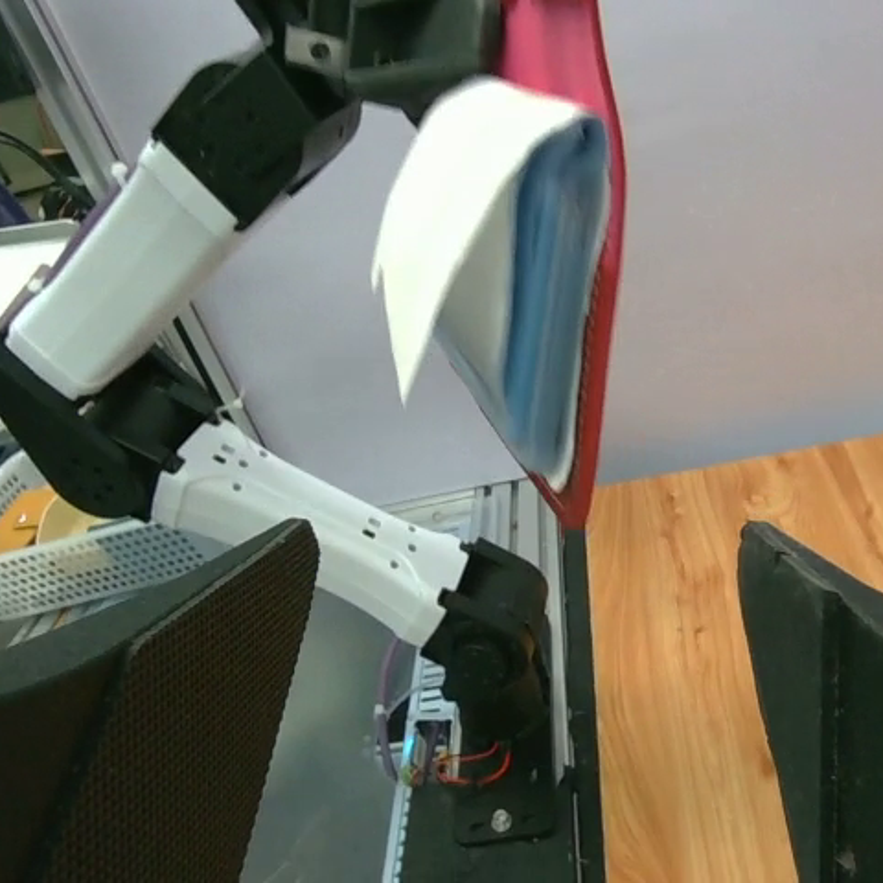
fingertips to the red outer cover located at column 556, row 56 under 5 centimeters? (Y/N) -> N
